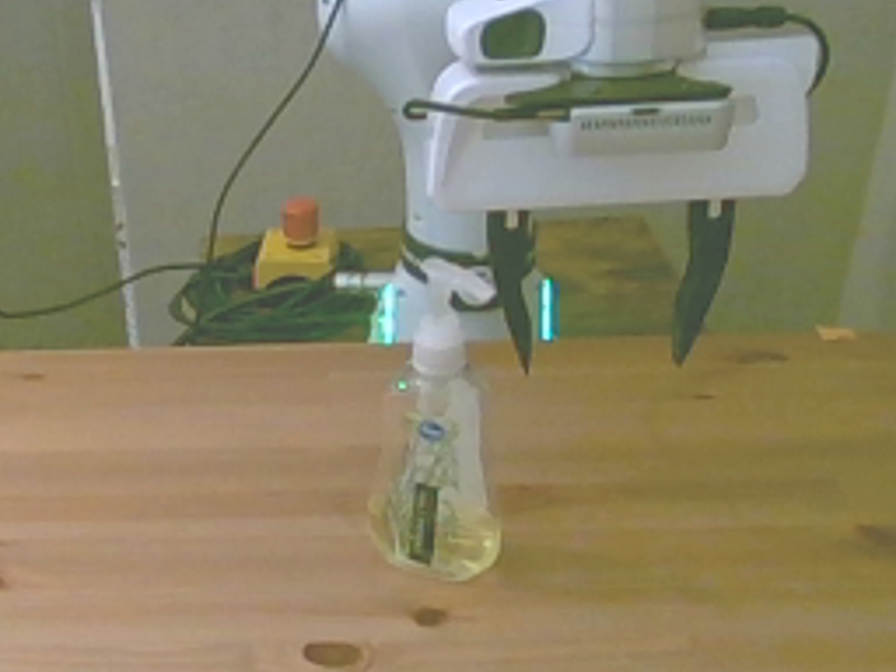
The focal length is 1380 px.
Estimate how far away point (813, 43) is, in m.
0.70
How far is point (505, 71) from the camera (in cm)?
68.8
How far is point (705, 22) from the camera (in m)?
0.68
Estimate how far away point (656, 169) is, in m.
0.72
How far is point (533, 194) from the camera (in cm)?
72.3
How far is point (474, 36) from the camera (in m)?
0.68
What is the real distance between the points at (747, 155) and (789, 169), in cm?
2.4
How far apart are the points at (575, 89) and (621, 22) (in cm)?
4.6
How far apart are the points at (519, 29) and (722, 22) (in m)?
0.11
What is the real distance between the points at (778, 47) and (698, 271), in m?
0.12
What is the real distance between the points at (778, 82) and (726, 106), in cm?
2.7
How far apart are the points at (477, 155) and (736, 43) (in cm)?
14.0
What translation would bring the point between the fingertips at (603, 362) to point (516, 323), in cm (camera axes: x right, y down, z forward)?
-5.3, -2.0, -2.1
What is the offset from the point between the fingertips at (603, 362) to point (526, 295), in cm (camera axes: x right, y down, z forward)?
-4.9, -3.5, -2.9
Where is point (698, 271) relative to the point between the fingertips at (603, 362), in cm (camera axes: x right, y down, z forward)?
4.2, -4.7, -3.7
